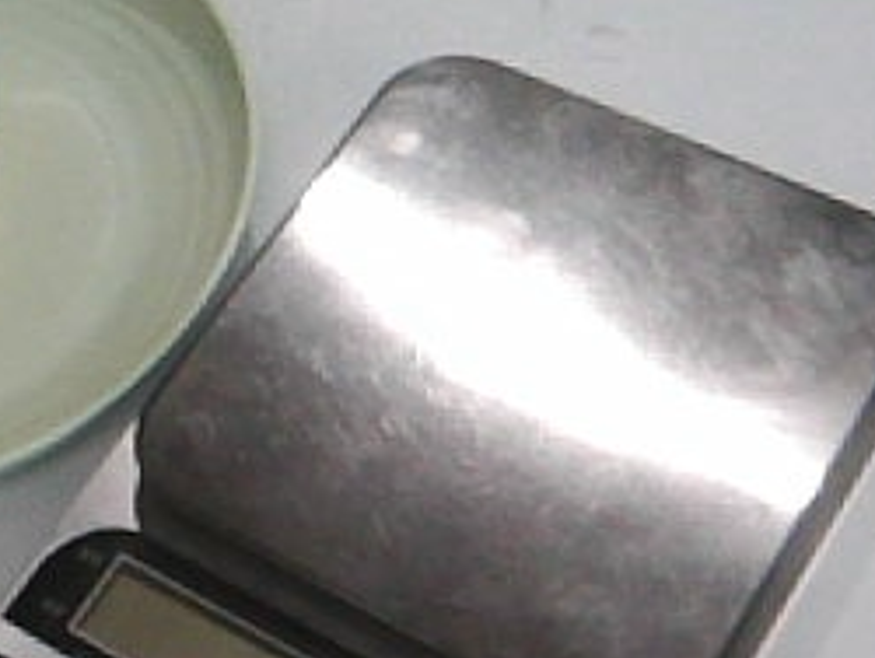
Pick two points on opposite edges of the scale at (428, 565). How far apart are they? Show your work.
Actual size: about 13.9 cm
Edges: (208, 320), (752, 657)
Size in pixels = sqrt((752 - 208)^2 + (657 - 320)^2) = 640 px
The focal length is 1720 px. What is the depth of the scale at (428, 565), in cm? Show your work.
Depth = focal length * actual size / size in pixels = 1720 * 13.9 / 640 = 37.4 cm
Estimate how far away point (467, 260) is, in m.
0.396
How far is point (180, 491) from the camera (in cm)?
37.8
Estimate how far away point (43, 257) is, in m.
0.450
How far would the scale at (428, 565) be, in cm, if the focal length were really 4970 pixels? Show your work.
Depth = focal length * actual size / size in pixels = 4970 * 13.9 / 640 = 107.9 cm
